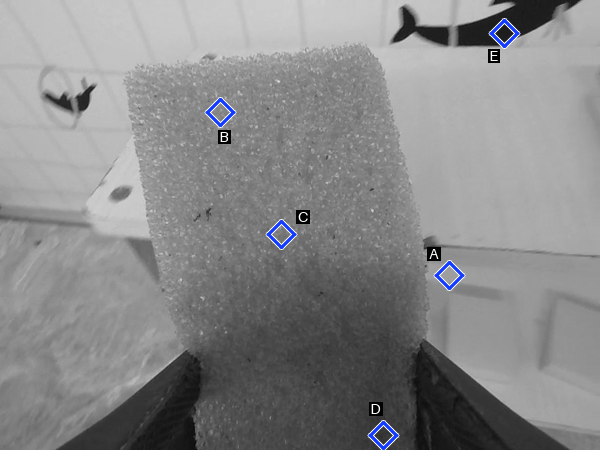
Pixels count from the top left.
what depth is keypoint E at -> 34.8 centimetres
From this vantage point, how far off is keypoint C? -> 8.7 centimetres
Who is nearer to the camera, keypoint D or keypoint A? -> keypoint D
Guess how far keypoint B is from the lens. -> 9.3 centimetres
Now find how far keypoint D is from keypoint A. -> 43.3 centimetres
